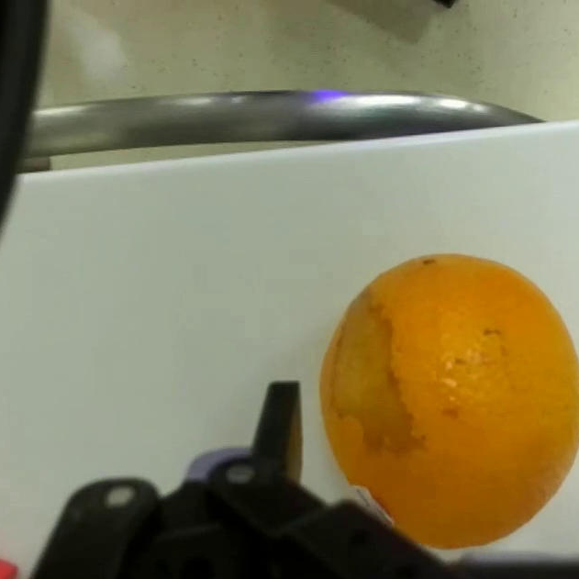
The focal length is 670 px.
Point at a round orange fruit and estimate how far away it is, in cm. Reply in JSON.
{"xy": [453, 399], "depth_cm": 17.9}
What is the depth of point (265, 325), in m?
0.26
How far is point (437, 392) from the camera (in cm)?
18.0
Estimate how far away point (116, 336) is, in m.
0.27
